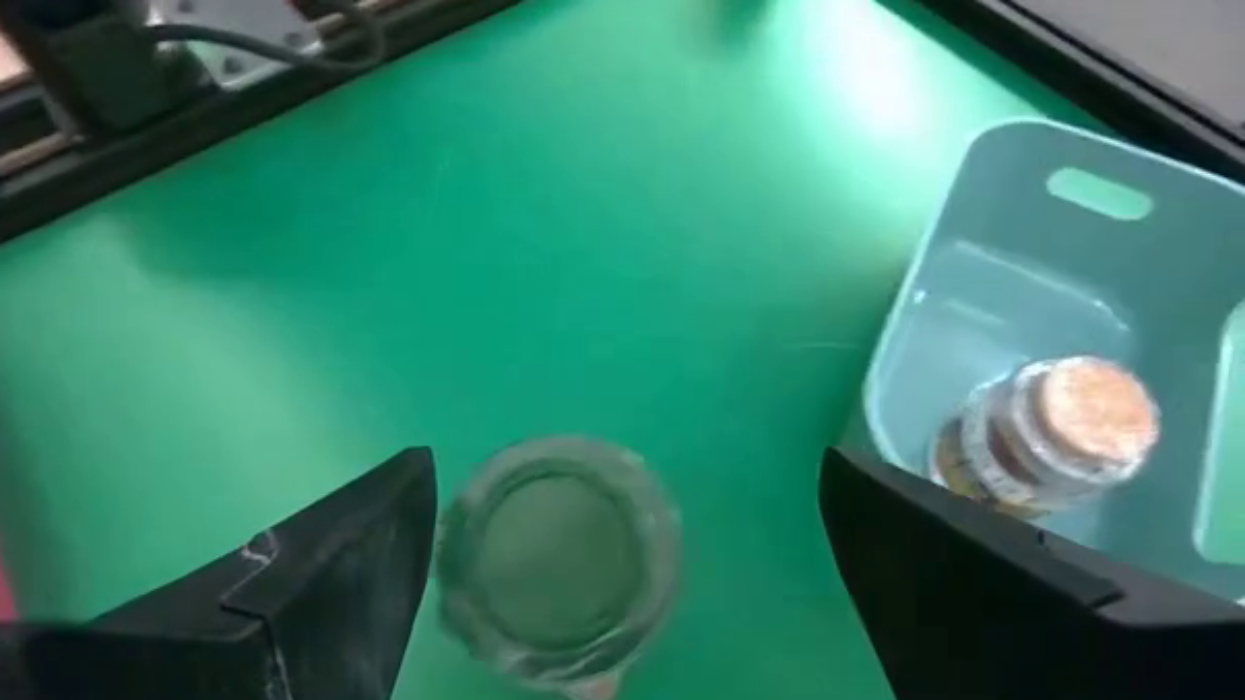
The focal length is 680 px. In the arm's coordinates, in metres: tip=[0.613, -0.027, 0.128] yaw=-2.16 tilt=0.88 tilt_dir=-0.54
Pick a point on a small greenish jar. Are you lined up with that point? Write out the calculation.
Small greenish jar: at (552, 556)
Going straight down, the gripper lands at: (642, 513)
Gap right in the image ≈ -0.017 m
Gap up in the image ≈ -0.008 m
Image right, in the arm's axes = (cos(yaw), sin(yaw)) = (cos(-2.16), sin(-2.16)) = (-0.556, -0.831)
Image up, in the arm's axes = (-sin(yaw), cos(yaw)) = (0.831, -0.556)
Move = gap right × image right + gap up × image up = -0.017 × (-0.556, -0.831) + (-0.008) × (0.831, -0.556) = (0.003, 0.019) m
Goal = tip + move = (0.613, -0.027) + (0.003, 0.019) = (0.616, -0.008) m
Distance to move = √(0.003² + 0.019²) = 0.019 m
Lined up (within 0.02 m)? 0.019 < 0.02, so yes
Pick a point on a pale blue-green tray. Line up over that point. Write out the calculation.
Pale blue-green tray: at (998, 290)
Going straight down, the gripper lands at: (642, 513)
Gap right in the image ≈ 0.152 m
Gap up in the image ≈ 0.124 m
Image right, in the arm's axes = (cos(yaw), sin(yaw)) = (cos(-2.16), sin(-2.16)) = (-0.556, -0.831)
Image up, in the arm's axes = (-sin(yaw), cos(yaw)) = (0.831, -0.556)
Move = gap right × image right + gap up × image up = 0.152 × (-0.556, -0.831) + 0.124 × (0.831, -0.556) = (0.019, -0.195) m
Goal = tip + move = (0.613, -0.027) + (0.019, -0.195) = (0.632, -0.222) m
Distance to move = √(0.019² + (-0.195)²) = 0.196 m
Lined up before the move (within 0.02 m)? 0.196 ≥ 0.02, so no
